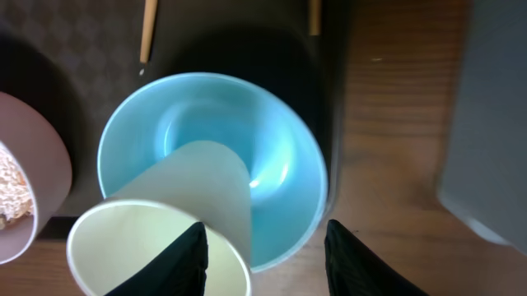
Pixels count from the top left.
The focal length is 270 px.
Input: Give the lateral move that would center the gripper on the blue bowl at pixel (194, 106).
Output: 0.041 m to the left to line up with the blue bowl at pixel (194, 106).
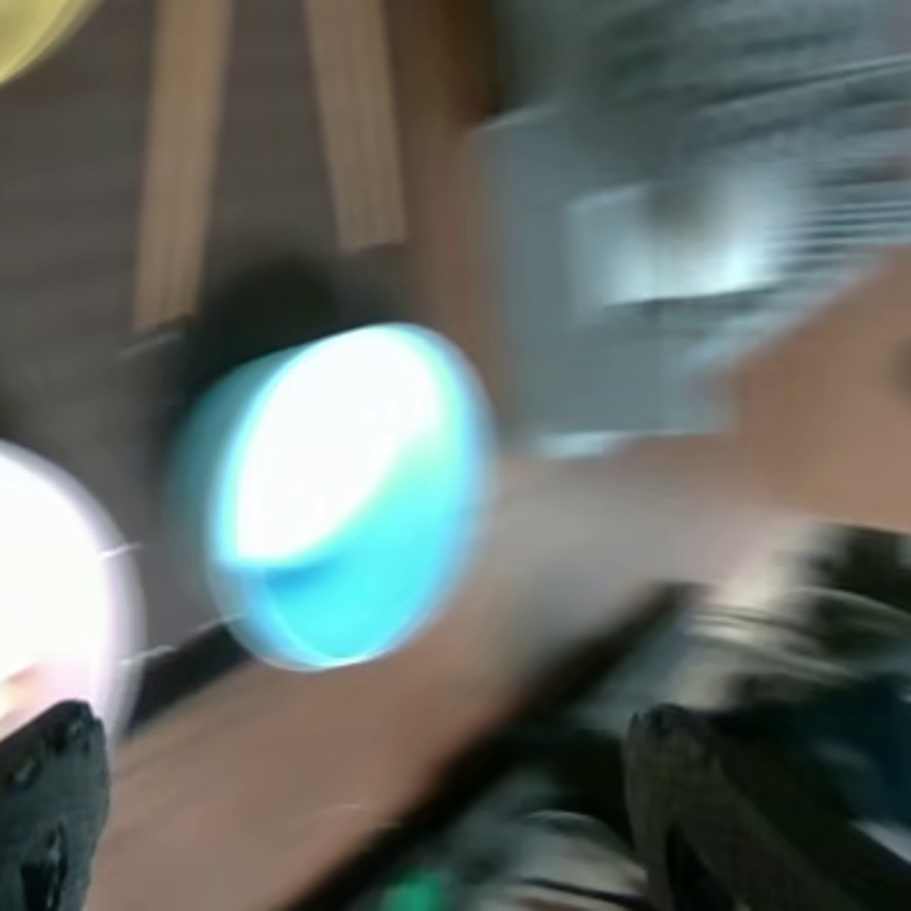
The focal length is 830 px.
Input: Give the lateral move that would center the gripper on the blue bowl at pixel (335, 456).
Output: 0.011 m to the left to line up with the blue bowl at pixel (335, 456).
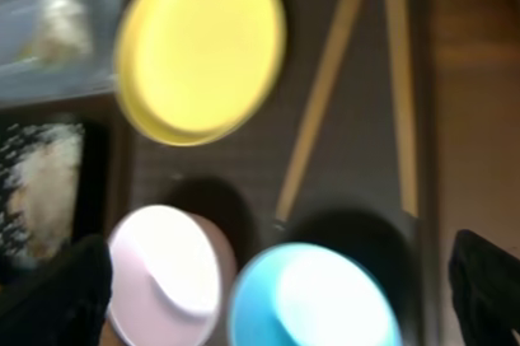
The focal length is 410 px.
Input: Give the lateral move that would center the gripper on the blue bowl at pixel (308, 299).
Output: 0.027 m to the right to line up with the blue bowl at pixel (308, 299).
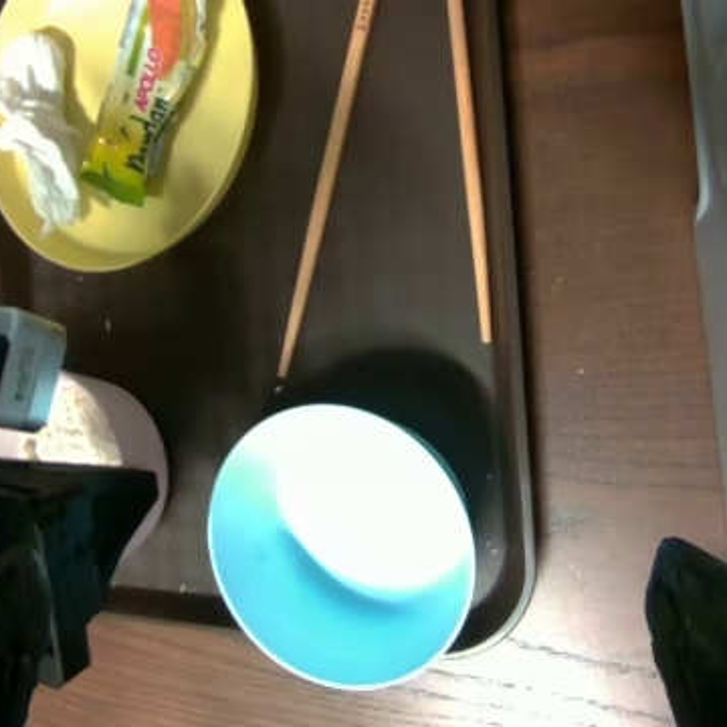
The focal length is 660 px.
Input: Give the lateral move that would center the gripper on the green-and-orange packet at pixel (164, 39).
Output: 0.090 m to the left to line up with the green-and-orange packet at pixel (164, 39).
